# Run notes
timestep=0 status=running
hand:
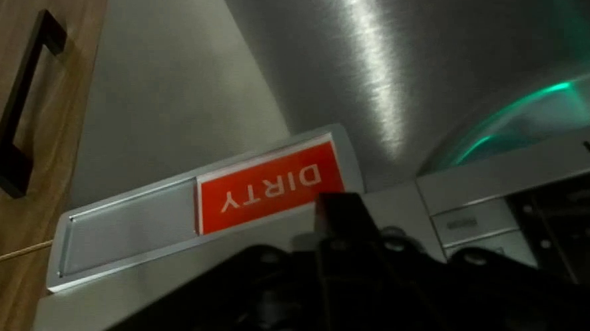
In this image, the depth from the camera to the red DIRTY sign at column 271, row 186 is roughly 25.3 centimeters.
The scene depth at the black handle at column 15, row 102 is 37.5 centimeters.
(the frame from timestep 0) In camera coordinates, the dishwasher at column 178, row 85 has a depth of 34.4 centimeters.
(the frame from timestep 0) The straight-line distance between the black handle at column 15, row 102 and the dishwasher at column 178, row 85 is 14.4 centimeters.
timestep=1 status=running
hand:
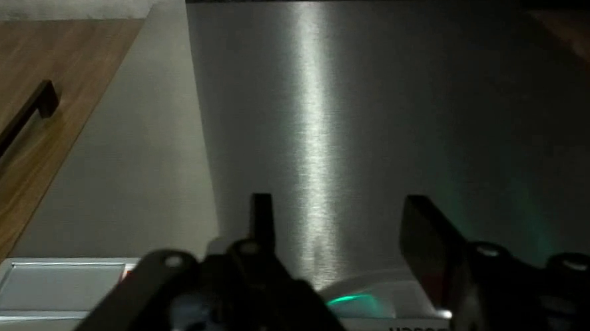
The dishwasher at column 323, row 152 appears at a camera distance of 46.9 centimeters.
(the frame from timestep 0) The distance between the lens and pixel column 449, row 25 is 30.3 centimeters.
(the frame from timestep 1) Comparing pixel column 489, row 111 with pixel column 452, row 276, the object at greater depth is pixel column 489, row 111.
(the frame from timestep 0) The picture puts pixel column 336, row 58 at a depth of 31.3 centimeters.
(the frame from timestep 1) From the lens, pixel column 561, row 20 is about 81.4 centimeters away.
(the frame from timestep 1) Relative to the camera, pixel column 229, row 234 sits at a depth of 37.5 centimeters.
